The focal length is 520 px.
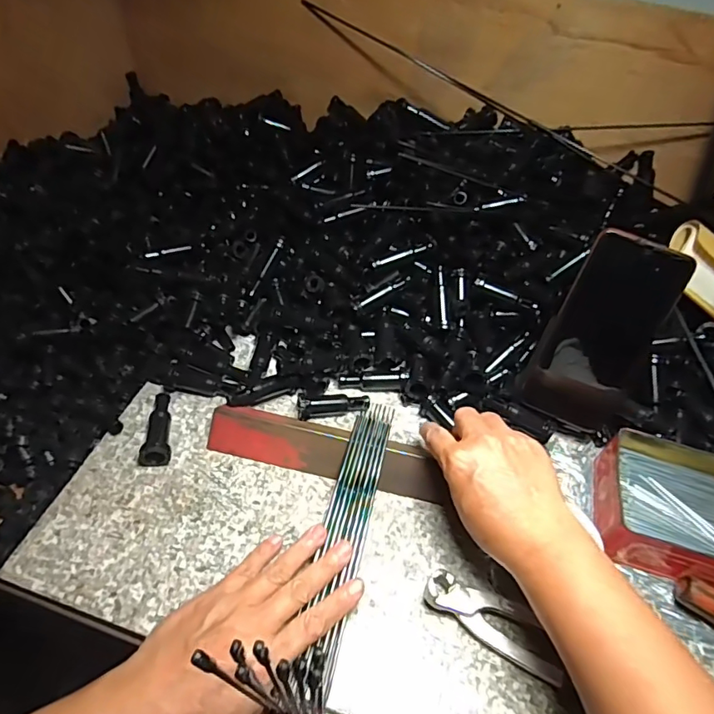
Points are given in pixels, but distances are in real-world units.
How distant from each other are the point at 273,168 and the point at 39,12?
0.953 feet

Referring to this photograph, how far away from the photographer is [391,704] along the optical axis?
335 mm

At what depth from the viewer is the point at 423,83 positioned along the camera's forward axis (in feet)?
2.035

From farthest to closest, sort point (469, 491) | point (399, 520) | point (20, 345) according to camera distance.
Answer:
1. point (20, 345)
2. point (399, 520)
3. point (469, 491)

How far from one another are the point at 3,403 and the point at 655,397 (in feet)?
1.917

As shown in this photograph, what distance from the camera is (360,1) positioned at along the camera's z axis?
1.915 ft

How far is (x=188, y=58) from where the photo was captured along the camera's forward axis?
2.250ft

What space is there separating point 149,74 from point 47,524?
23.93 inches

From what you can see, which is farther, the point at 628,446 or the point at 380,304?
the point at 380,304

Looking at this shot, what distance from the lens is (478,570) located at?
0.397 meters

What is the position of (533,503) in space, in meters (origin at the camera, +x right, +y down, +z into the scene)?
(0.115, 0.095, 0.335)

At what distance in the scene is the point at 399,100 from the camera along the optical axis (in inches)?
24.94

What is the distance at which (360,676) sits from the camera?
0.343 metres

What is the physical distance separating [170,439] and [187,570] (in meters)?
0.114

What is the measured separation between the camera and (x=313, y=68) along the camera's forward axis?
2.113 ft

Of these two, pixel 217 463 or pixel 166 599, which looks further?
pixel 217 463

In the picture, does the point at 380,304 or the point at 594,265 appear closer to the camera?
the point at 594,265

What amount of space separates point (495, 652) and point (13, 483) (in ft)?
1.315

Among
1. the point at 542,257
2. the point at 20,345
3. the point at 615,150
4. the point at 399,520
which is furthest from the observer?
the point at 615,150

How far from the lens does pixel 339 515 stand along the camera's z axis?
1.312 feet

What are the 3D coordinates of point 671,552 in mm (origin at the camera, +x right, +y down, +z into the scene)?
(254, 159, 418)

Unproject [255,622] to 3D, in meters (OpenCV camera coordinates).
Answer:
(-0.065, 0.169, 0.328)

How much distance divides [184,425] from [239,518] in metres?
0.104
